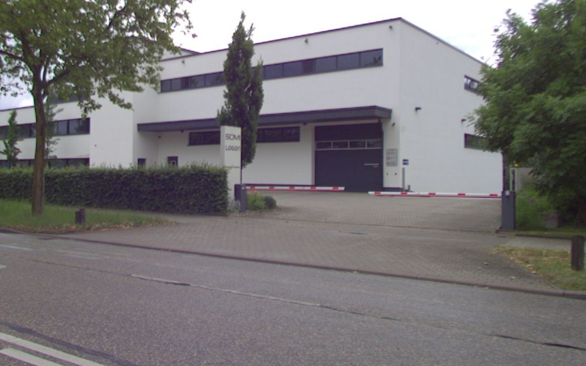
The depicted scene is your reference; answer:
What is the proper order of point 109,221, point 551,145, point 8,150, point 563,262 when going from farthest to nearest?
point 8,150
point 109,221
point 551,145
point 563,262

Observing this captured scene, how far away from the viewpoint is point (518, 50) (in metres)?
17.6

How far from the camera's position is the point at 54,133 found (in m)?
45.3

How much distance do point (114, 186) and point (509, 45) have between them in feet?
48.1

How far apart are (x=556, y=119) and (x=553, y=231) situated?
3.80 metres

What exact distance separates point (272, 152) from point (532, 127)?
22014 millimetres

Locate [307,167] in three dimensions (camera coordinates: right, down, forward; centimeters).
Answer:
(73, -89, 3412)

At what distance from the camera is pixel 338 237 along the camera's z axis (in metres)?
14.4

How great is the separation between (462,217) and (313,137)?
49.3 feet

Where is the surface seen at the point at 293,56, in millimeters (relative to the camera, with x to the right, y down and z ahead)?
(-60, -7437, 34509)

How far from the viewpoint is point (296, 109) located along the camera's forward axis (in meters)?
34.5

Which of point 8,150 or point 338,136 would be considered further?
point 8,150

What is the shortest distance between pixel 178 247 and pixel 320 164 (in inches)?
864

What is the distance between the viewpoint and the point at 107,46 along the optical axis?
617 inches

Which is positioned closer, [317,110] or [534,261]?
[534,261]

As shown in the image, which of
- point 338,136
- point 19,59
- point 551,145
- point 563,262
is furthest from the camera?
point 338,136

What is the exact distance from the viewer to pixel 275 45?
3526cm

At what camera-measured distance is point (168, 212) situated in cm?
2024

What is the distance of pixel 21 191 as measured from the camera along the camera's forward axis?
25.2m

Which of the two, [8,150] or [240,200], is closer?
[240,200]

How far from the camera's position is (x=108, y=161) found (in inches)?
1569

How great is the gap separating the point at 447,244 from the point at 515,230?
3437 mm

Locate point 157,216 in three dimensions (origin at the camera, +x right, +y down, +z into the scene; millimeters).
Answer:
(-4877, 1201, 19918)
